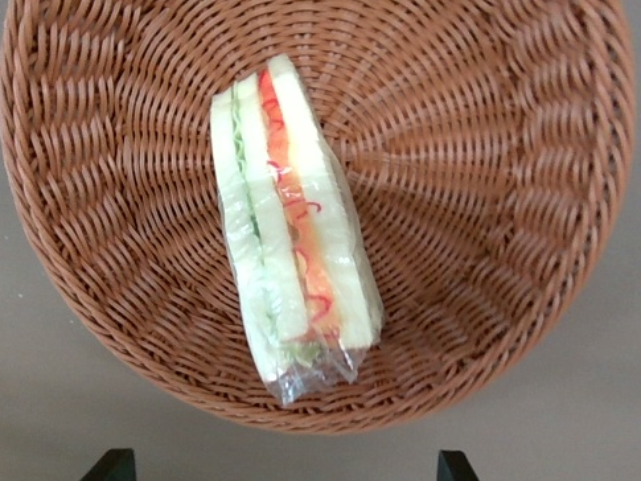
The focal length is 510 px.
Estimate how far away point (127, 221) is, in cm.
29.6
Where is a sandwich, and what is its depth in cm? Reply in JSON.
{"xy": [291, 233], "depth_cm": 20.8}
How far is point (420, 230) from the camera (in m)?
0.286
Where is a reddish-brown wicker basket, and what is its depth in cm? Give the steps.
Position in the image: (497, 168)
Edges: (15, 201), (620, 201)
Span in pixels = 620 − 15 = 605 px
Physical span ≈ 29.0 cm
Distance from the camera = focal length × physical span / span in pixels = 510 × 29.0 / 605 = 24.4 cm
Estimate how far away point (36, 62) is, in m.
0.238
